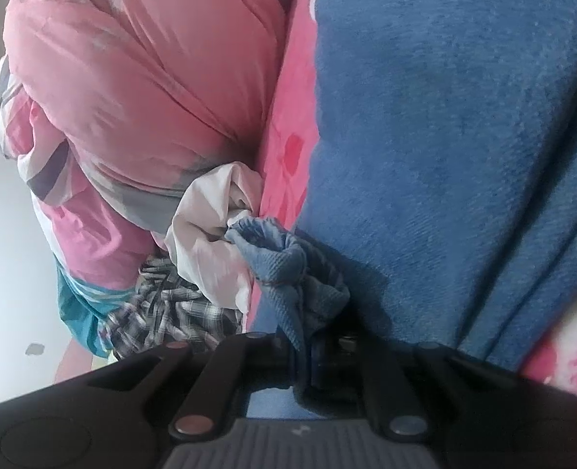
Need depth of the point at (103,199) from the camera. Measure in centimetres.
55.3 centimetres

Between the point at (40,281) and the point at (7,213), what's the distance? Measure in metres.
0.529 metres

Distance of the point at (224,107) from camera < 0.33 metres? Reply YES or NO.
NO

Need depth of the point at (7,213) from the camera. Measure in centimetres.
148.1 centimetres

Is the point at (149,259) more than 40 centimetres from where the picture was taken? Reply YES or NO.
YES

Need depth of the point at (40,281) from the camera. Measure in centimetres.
131.1 centimetres

